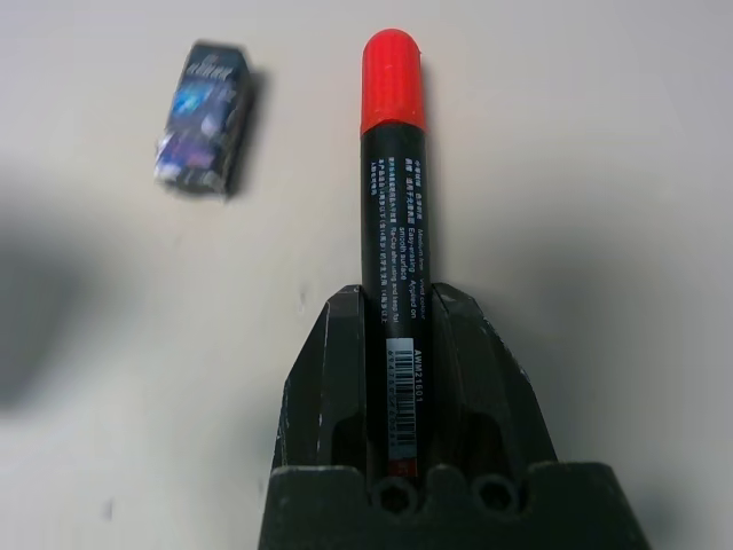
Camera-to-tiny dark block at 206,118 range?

5.0 inches.

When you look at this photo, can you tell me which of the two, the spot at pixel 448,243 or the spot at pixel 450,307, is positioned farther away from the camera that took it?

The spot at pixel 448,243.

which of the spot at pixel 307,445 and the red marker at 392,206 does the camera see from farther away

The red marker at 392,206.

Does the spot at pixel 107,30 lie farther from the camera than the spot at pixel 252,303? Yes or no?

Yes.

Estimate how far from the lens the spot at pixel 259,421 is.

4.8 inches.

